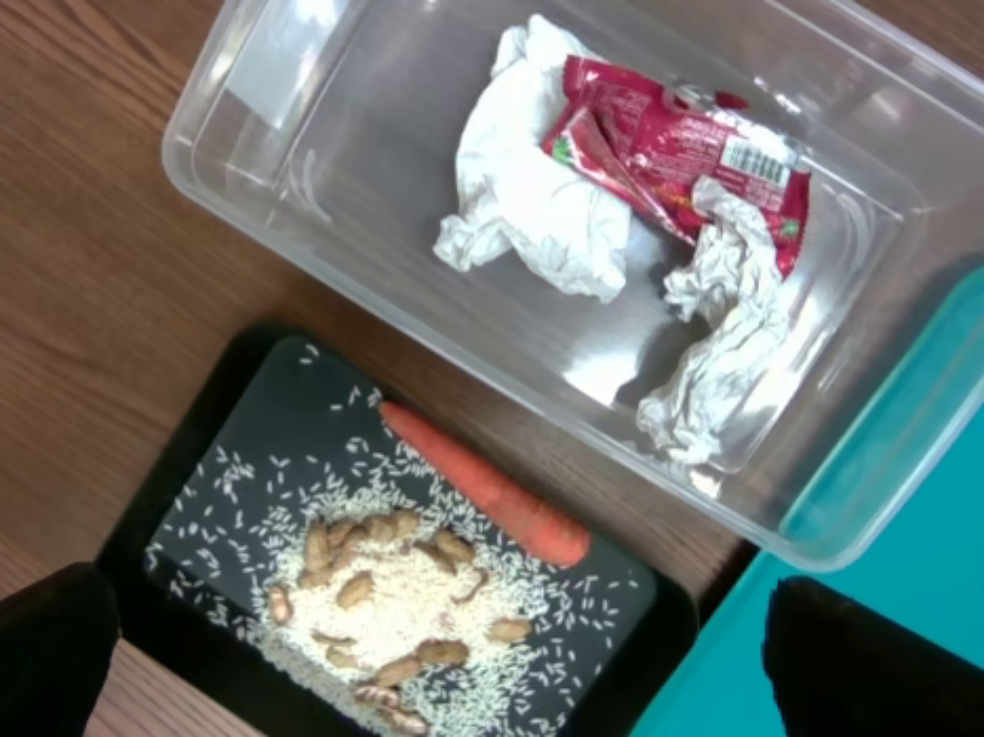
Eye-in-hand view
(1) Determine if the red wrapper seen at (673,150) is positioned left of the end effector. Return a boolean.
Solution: False
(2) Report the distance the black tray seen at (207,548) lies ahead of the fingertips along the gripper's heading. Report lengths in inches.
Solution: Looks like 8.9 in.
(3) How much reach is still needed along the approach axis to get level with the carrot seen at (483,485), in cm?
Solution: About 21.2 cm.
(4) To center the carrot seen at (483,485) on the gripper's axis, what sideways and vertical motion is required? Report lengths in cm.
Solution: It's 2.1 cm right and 13.6 cm down.
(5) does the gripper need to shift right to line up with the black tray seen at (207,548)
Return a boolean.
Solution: False
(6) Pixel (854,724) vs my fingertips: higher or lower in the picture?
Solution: In the picture, pixel (854,724) appears lower than the fingertips.
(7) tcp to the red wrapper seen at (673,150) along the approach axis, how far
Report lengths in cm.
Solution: Approximately 25.2 cm.
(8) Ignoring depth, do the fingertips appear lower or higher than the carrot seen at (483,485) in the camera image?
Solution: In the camera image, the fingertips appear lower than the carrot seen at (483,485).
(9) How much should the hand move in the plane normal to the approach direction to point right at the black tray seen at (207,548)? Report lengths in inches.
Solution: Move 5.2 in left and 7.5 in down.
